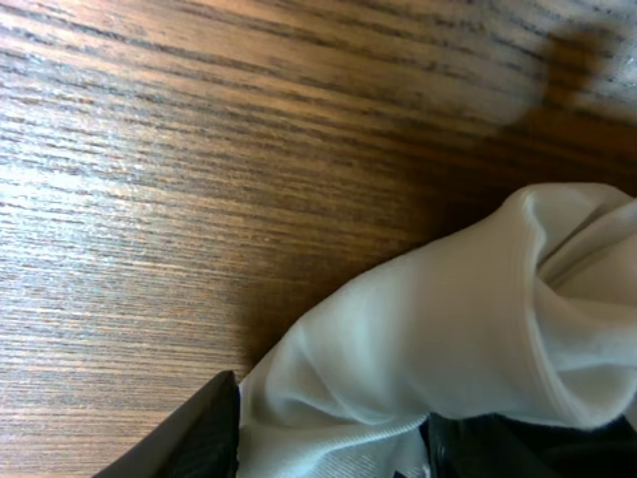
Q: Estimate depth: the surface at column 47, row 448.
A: Seen from the camera, the surface at column 47, row 448 lies at a depth of 11.6 cm.
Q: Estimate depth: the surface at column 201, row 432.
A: Seen from the camera, the surface at column 201, row 432 lies at a depth of 7.1 cm.
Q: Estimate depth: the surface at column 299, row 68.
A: Seen from the camera, the surface at column 299, row 68 lies at a depth of 6.4 cm.
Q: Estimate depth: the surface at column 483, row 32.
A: Seen from the camera, the surface at column 483, row 32 lies at a depth of 6.3 cm.
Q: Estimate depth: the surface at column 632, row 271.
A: Seen from the camera, the surface at column 632, row 271 lies at a depth of 6.4 cm.
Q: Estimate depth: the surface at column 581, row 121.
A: Seen from the camera, the surface at column 581, row 121 lies at a depth of 7.3 cm.
